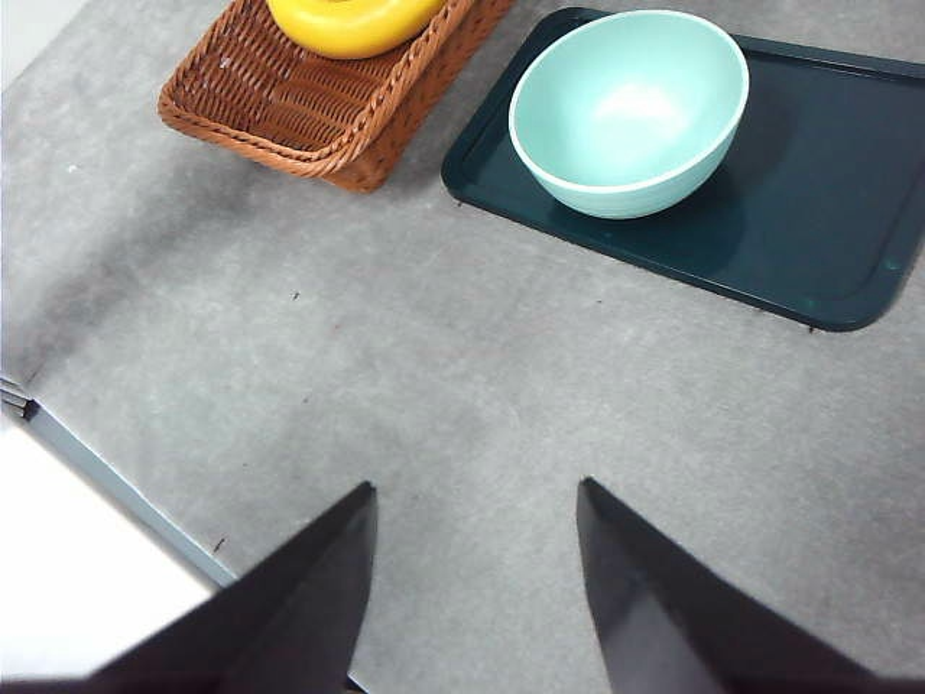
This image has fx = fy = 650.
<question>How far forward is the bowl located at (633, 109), measured from the fingertips along where the gripper points? (Unit: centimeters) Number only.</question>
<answer>30.4</answer>
<question>Which horizontal and vertical shift centers the end effector on the bowl? (Unit: centimeters) Number only. Use signs: + is right and down.</question>
<answer>(9.3, -6.2)</answer>
<question>Figure out the three-component gripper-frame offset to the tray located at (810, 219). (Unit: centimeters) Number only. Use signs: + is right and down and forward.</question>
<answer>(17.1, -1.1, 23.1)</answer>
